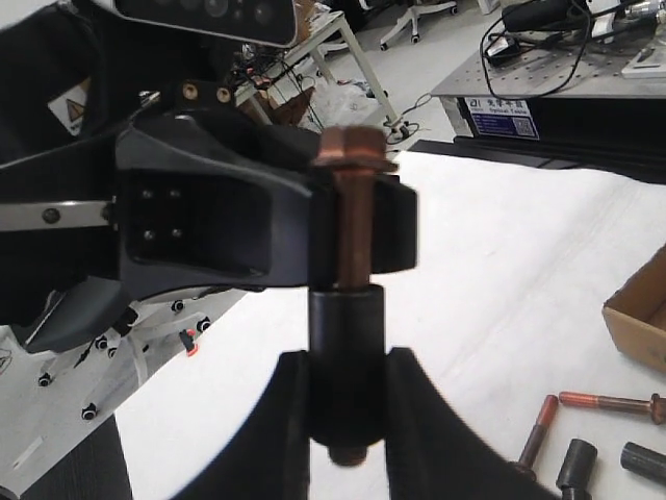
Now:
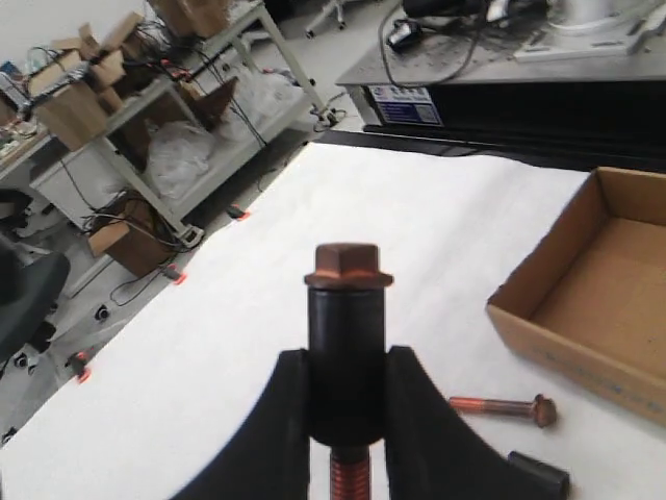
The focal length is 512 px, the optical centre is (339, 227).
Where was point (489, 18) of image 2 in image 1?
[594, 33]
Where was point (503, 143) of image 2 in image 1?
[605, 157]
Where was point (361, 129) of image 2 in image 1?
[452, 140]
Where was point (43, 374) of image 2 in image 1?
[122, 356]
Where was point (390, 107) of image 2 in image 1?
[485, 119]
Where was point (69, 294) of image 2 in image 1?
hidden
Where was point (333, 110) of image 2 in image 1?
[406, 123]
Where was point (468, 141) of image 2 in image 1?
[569, 155]
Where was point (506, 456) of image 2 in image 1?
[619, 449]
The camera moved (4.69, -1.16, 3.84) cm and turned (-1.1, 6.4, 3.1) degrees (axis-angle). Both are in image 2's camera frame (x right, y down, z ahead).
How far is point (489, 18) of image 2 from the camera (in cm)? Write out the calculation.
Match in image 1: (594, 33)
Lens distortion: small
Without the rotation = (594, 33) rotated by (1.1, -6.4, -3.1) degrees = (517, 19)
Disparity in x = 517 - 489 = 28 px
Pixels from centre = 517 - 339 = 178 px
Depth = (focal length · move right - pixels from centre · move ahead) / disparity = (512 · 4.69 - 178 · 3.84) / 28 = (2401.28 - 683.52) / 28 = 1717.76 / 28 = 61.3 cm
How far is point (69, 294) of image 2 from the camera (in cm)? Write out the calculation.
Match in image 1: hidden, so can't triangulate
Depth by eye ≈ 281.2 cm
